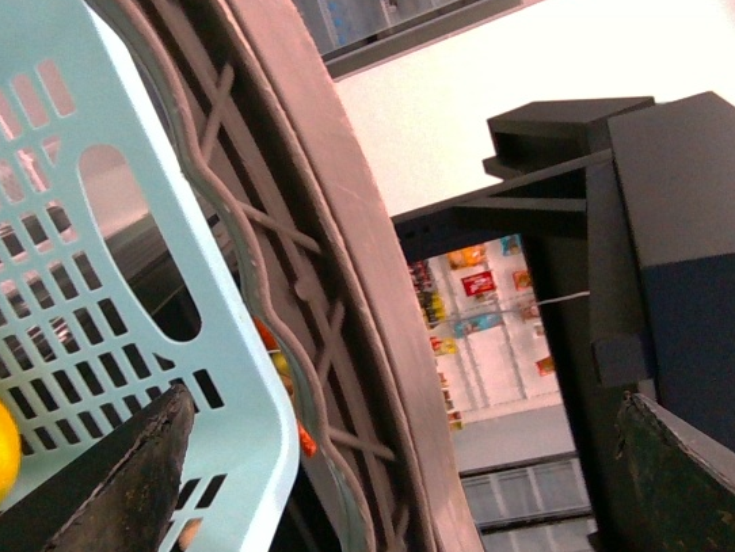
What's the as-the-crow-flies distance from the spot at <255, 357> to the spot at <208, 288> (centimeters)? approximately 4.6 cm
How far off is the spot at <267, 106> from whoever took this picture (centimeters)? approximately 7.2 cm
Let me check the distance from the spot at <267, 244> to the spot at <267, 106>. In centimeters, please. approximately 1.8 cm
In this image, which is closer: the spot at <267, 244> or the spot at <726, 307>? the spot at <267, 244>
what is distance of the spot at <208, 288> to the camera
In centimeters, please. approximately 28.0 cm
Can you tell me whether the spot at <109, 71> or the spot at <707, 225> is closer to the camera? the spot at <109, 71>
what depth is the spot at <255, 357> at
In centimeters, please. approximately 29.4 cm
